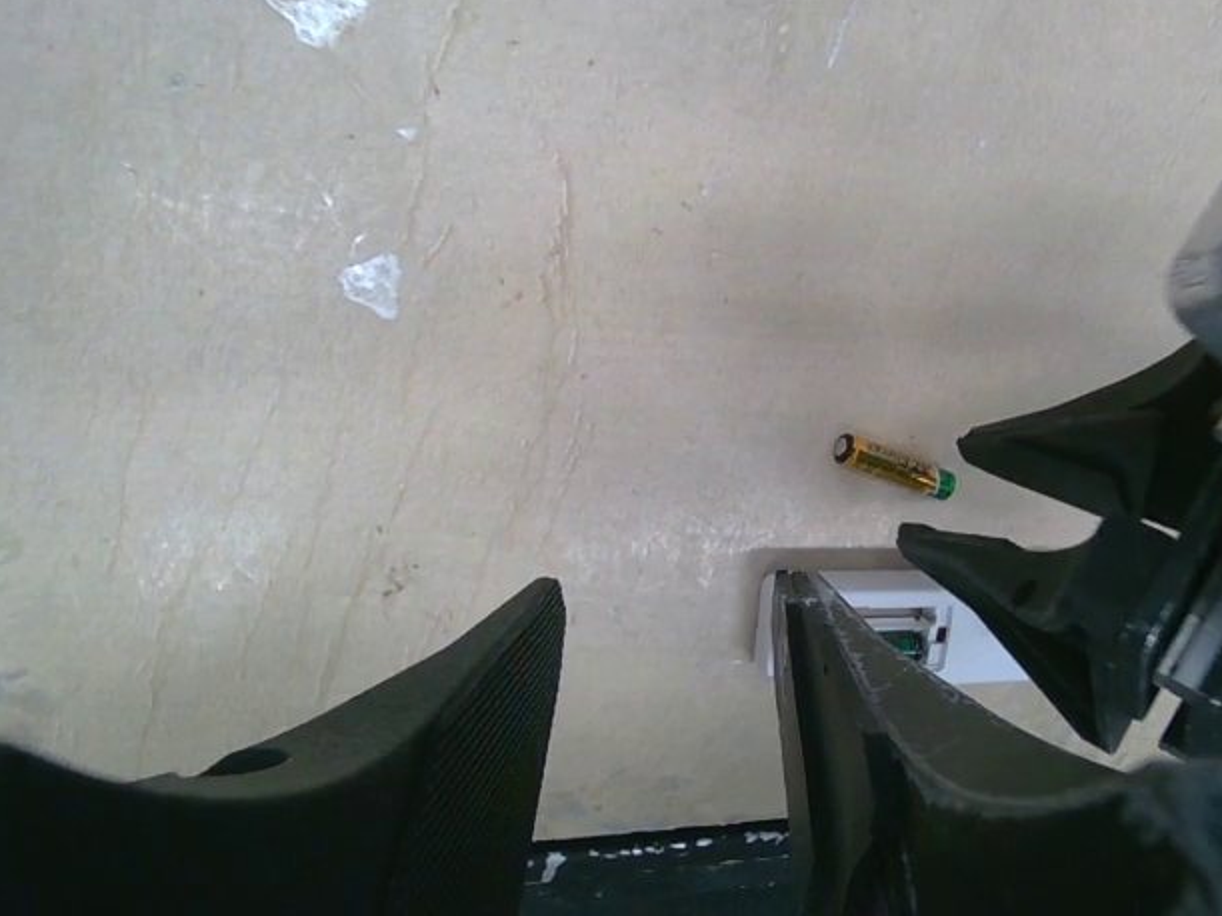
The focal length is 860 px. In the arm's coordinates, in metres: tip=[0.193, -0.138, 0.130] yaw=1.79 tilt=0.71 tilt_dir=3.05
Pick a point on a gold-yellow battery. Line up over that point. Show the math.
Gold-yellow battery: at (863, 455)
Spot straight below the gripper: (593, 456)
Gap right in the image ≈ 0.086 m
Gap up in the image ≈ -0.002 m
Image right, in the arm's axes = (cos(yaw), sin(yaw)) = (cos(1.79), sin(1.79)) = (-0.217, 0.976)
Image up, in the arm's axes = (-sin(yaw), cos(yaw)) = (-0.976, -0.217)
Move = gap right × image right + gap up × image up = 0.086 × (-0.217, 0.976) + (-0.002) × (-0.976, -0.217) = (-0.017, 0.084) m
Target = tip + move = (0.193, -0.138) + (-0.017, 0.084) = (0.176, -0.054) m
Distance to move = √((-0.017)² + 0.084²) = 0.086 m
Lined up before the move (within 0.02 m)? 0.086 ≥ 0.02, so no
